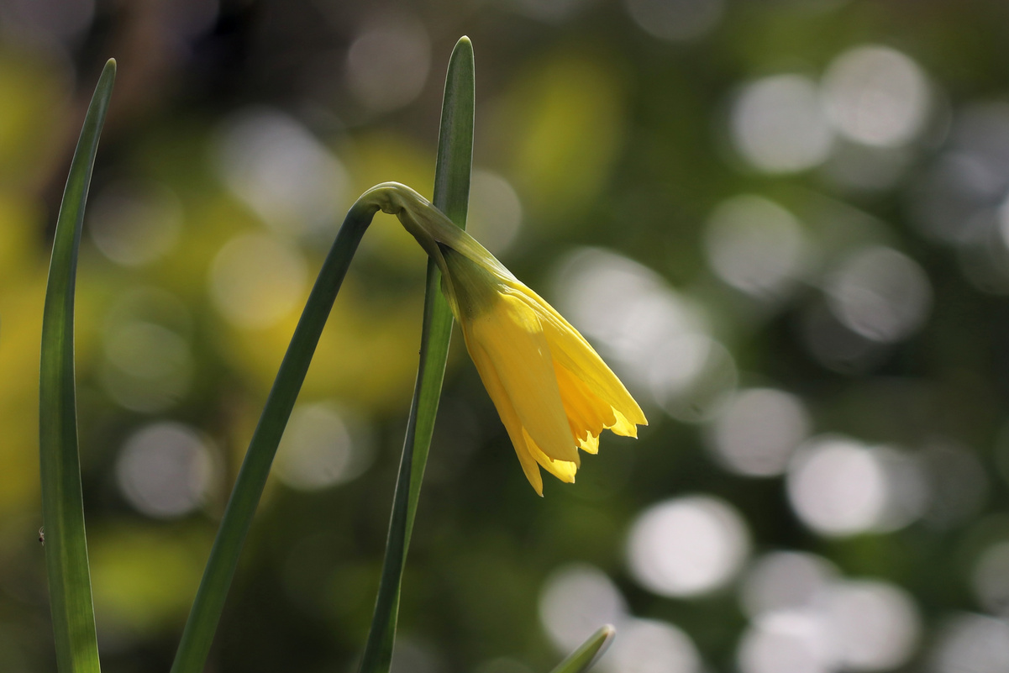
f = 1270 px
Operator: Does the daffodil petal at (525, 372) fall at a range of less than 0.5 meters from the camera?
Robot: Yes.
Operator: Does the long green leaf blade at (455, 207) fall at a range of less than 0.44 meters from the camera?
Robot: Yes.
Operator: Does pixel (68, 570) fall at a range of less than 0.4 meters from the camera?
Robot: Yes.
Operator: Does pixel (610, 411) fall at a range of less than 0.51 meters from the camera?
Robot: Yes.
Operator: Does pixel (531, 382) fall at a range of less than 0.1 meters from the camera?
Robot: No.
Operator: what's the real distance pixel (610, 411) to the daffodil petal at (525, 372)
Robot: Around 1.8 centimeters.
